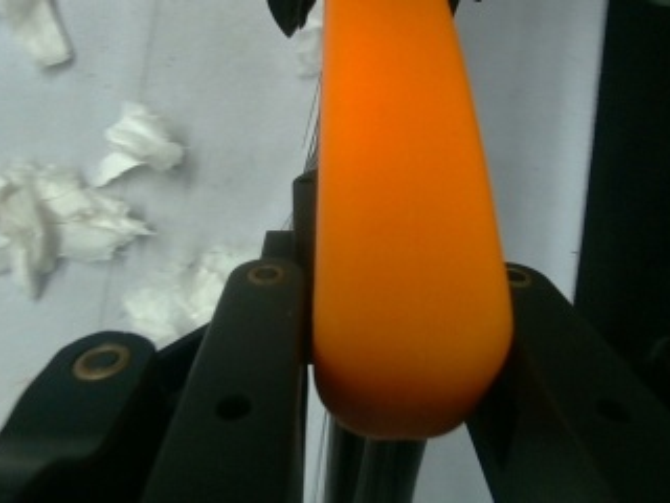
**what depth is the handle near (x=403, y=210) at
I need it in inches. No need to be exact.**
About 3 in from the camera.

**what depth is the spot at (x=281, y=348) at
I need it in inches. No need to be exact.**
About 3 in from the camera.

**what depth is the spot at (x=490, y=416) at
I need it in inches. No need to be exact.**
About 3 in from the camera.

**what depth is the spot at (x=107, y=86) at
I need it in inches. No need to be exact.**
About 7 in from the camera.

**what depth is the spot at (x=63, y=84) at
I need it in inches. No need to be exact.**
About 7 in from the camera.

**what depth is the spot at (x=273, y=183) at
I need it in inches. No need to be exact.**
About 8 in from the camera.

